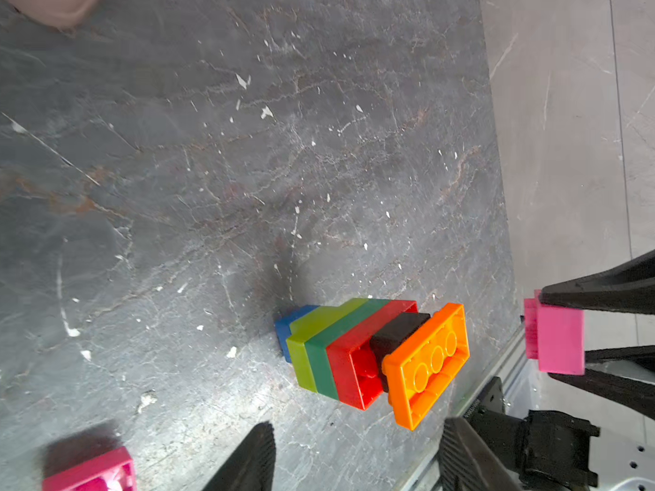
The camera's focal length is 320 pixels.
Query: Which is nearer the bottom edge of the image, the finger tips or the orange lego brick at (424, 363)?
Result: The finger tips.
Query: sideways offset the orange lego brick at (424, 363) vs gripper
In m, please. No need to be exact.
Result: 0.03 m to the right.
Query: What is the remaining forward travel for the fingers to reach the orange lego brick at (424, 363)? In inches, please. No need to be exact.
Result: Approximately 2 in.
